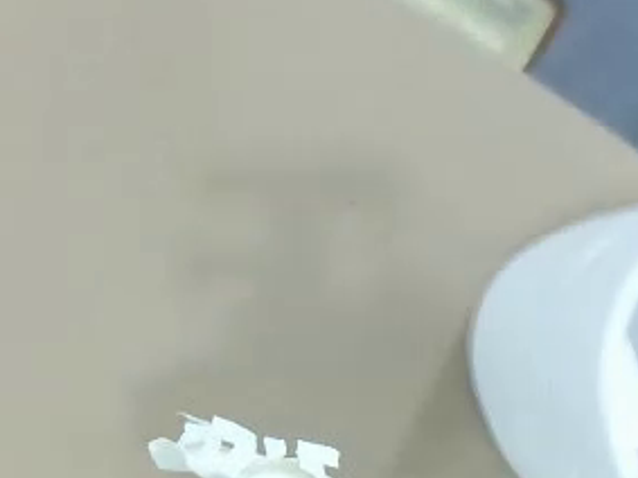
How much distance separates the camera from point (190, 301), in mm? 350 mm
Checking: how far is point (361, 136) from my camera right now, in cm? 36.3 cm
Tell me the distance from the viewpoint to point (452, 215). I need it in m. 0.366 m
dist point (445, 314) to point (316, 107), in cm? 10.8 cm
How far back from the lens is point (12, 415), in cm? 33.7 cm
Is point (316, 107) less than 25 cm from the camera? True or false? false
